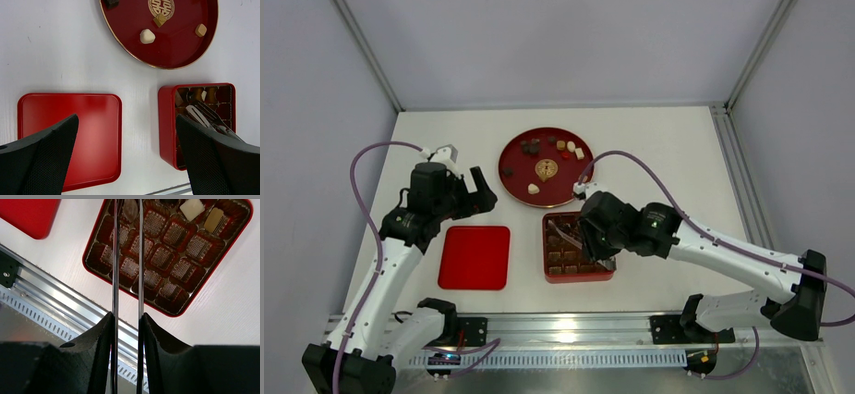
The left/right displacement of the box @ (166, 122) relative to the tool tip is 8cm right.
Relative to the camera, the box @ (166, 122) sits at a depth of 35cm.
